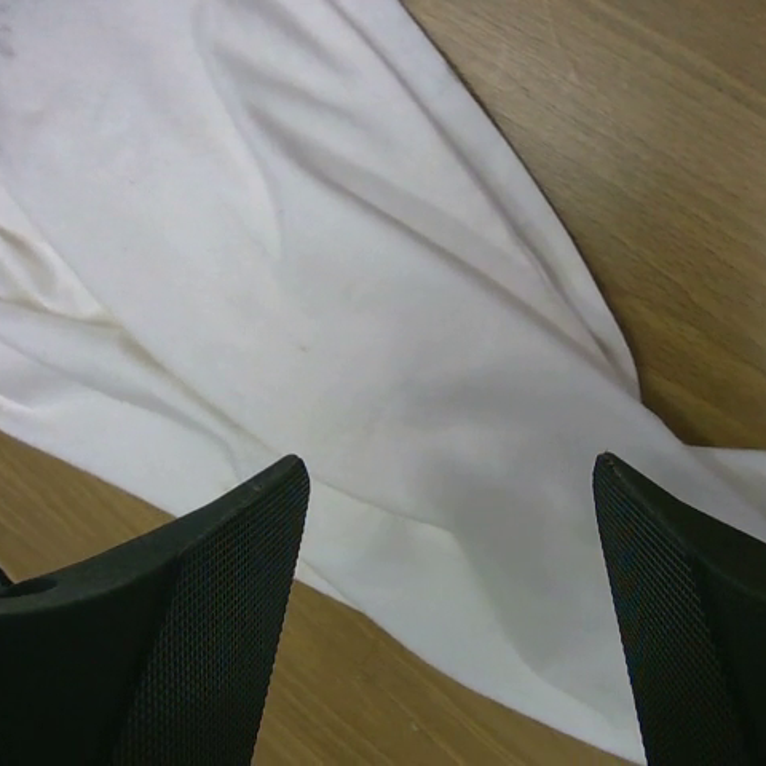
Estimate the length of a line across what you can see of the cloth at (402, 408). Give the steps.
Physical size ~ 16.8 cm
Endpoints: (308, 581), (529, 178)
Size in pixels = sqrt((529 - 308)**2 + (581 - 178)**2) = 460 px
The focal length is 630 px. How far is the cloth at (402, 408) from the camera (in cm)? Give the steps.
Depth = focal length * physical size / size in pixels = 630 * 16.8 / 460 = 23.0 cm
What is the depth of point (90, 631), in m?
0.067
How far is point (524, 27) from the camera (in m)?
0.193
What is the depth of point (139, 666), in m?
0.077
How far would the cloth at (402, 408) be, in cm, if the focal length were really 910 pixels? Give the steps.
Depth = focal length * physical size / size in pixels = 910 * 16.8 / 460 = 33.2 cm
